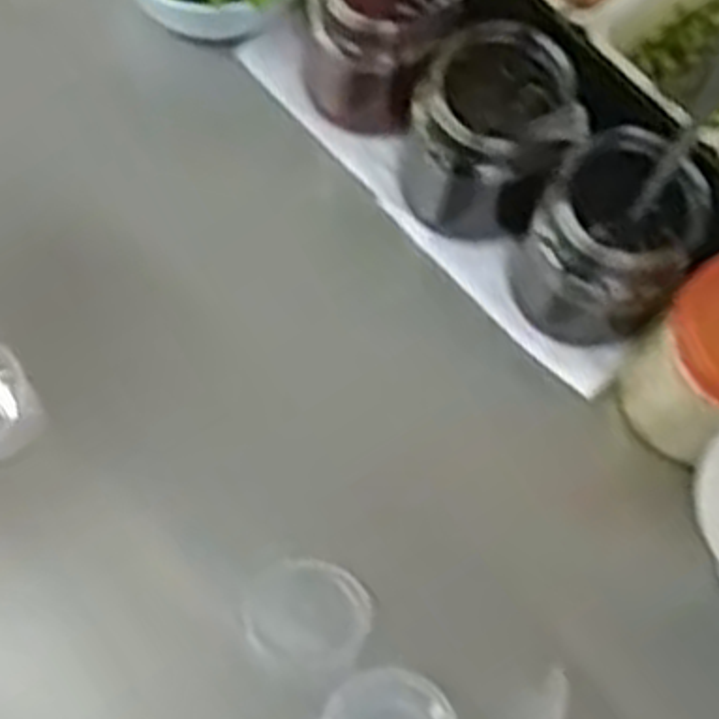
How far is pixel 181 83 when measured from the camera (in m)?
0.690

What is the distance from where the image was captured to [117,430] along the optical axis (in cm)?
76.7

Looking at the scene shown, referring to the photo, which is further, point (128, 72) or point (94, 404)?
point (94, 404)

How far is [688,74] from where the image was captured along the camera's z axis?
63.2cm

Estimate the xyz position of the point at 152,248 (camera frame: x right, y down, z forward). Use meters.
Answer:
(-0.111, -0.060, 0.725)

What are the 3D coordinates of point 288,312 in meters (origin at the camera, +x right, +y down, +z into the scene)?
(-0.040, -0.026, 0.753)

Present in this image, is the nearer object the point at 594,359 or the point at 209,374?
the point at 594,359

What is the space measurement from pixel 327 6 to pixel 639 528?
0.312m

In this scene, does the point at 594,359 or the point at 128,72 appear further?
the point at 128,72

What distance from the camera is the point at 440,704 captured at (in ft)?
1.759

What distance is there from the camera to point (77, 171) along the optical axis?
69.8 centimetres

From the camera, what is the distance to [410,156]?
2.080ft

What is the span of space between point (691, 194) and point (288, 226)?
0.812 feet

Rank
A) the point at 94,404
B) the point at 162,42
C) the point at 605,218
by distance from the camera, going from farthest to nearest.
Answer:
the point at 94,404
the point at 162,42
the point at 605,218

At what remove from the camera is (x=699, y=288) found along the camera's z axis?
534mm

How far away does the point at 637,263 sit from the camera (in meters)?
0.540

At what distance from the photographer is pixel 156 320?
0.746 metres

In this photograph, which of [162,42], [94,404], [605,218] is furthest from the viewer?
[94,404]

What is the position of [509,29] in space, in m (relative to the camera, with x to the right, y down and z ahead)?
(0.059, -0.132, 0.557)

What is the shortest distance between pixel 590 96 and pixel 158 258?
26.1 cm

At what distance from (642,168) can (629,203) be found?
15 millimetres

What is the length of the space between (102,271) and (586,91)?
0.937 feet

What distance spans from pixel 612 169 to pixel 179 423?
308 mm
